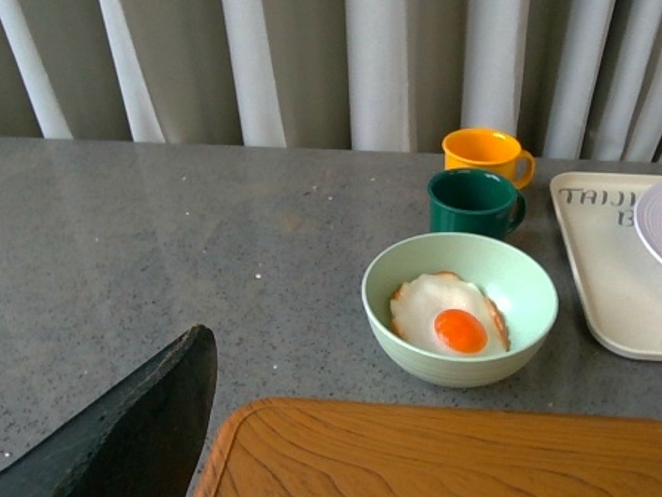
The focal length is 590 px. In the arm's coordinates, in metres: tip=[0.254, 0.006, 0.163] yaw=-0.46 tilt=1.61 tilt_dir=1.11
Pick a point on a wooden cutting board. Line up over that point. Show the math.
Wooden cutting board: at (312, 484)
Spot straight below the gripper: below the picture
Offset right in the picture ≈ -0.047 m
Offset up in the picture ≈ 0.140 m
Picture right, in the arm's axes = (cos(yaw), sin(yaw)) = (cos(-0.46), sin(-0.46)) = (0.896, -0.444)
Picture up, in the arm's axes = (-sin(yaw), cos(yaw)) = (0.444, 0.896)
Move = offset right · picture right + offset up · picture up = -0.047 · (0.896, -0.444) + 0.140 · (0.444, 0.896) = (0.020, 0.146) m
Target = tip + move = (0.254, 0.006) + (0.020, 0.146) = (0.274, 0.152) m
Distance to move = √(0.020² + 0.146²) = 0.147 m
Already lined up (within 0.02 m)? 0.147 ≥ 0.02, so no
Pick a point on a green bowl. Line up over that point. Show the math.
Green bowl: at (509, 277)
Spot straight below the gripper: below the picture
Offset right in the picture ≈ 0.083 m
Offset up in the picture ≈ 0.292 m
Picture right, in the arm's axes = (cos(yaw), sin(yaw)) = (cos(-0.46), sin(-0.46)) = (0.896, -0.444)
Picture up, in the arm's axes = (-sin(yaw), cos(yaw)) = (0.444, 0.896)
Move = offset right · picture right + offset up · picture up = 0.083 · (0.896, -0.444) + 0.292 · (0.444, 0.896) = (0.204, 0.225) m
Target = tip + move = (0.254, 0.006) + (0.204, 0.225) = (0.458, 0.231) m
Distance to move = √(0.204² + 0.225²) = 0.304 m
Already lined up (within 0.02 m)? 0.304 ≥ 0.02, so no
